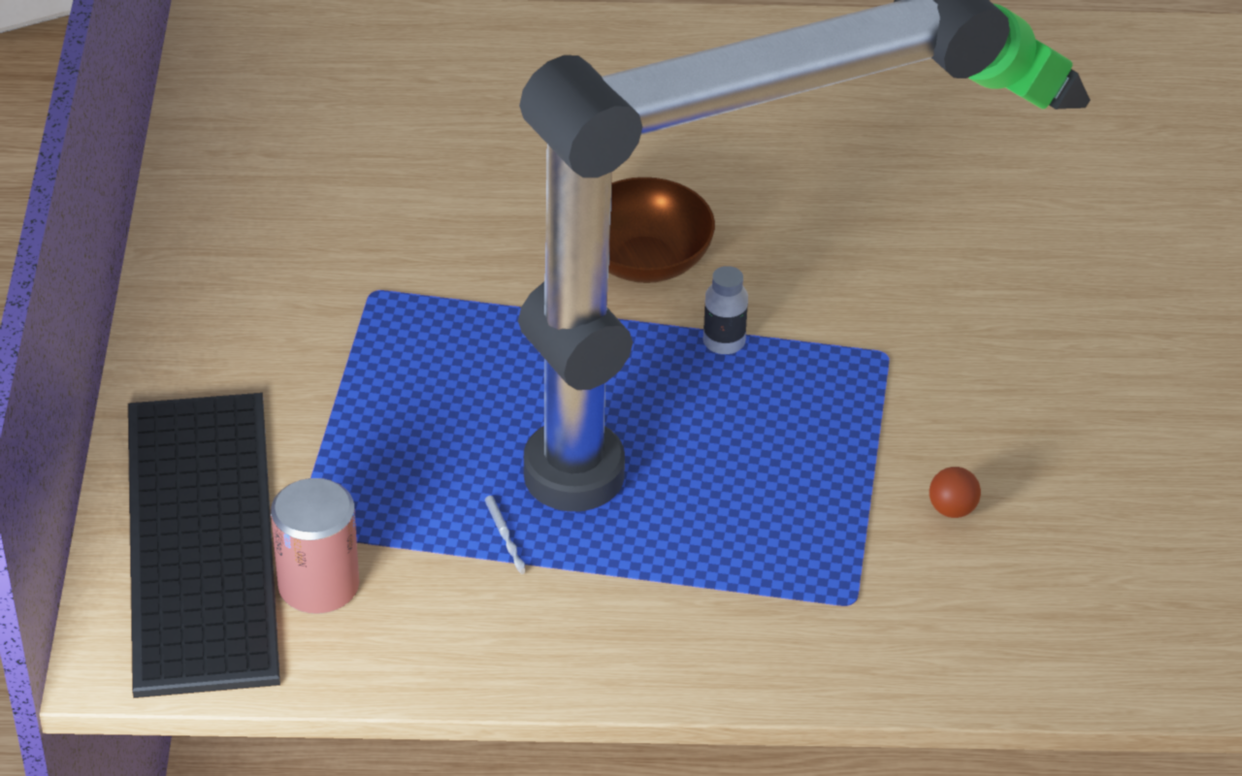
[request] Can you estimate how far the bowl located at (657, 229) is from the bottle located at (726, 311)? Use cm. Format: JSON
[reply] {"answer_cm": 20}
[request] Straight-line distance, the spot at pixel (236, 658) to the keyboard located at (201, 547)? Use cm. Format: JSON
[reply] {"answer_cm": 14}
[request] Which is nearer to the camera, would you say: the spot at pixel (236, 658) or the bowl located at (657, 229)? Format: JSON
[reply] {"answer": "spot at pixel (236, 658)"}
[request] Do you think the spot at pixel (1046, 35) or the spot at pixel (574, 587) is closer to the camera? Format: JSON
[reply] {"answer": "spot at pixel (574, 587)"}
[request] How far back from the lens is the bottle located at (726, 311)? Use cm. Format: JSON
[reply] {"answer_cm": 290}
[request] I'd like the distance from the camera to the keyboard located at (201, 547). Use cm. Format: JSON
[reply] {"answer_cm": 273}
